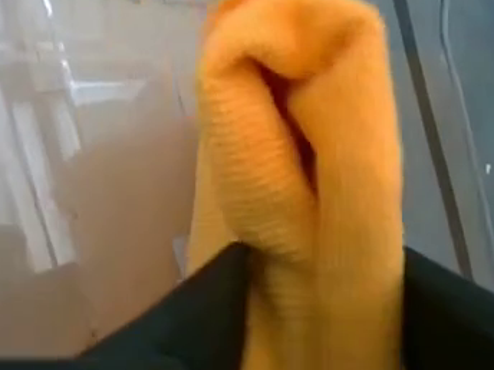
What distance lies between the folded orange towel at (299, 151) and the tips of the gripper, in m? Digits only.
0.034
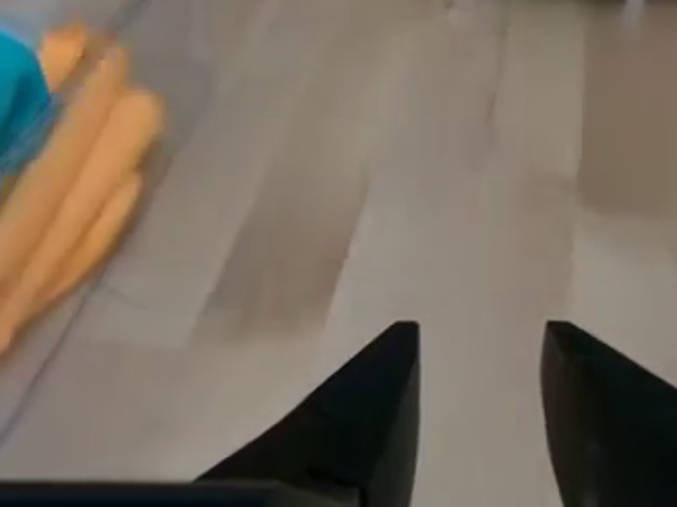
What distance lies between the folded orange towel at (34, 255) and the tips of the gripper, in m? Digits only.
0.204
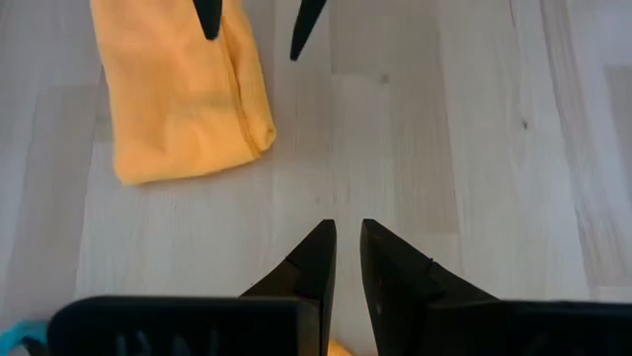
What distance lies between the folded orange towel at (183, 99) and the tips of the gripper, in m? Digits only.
0.182
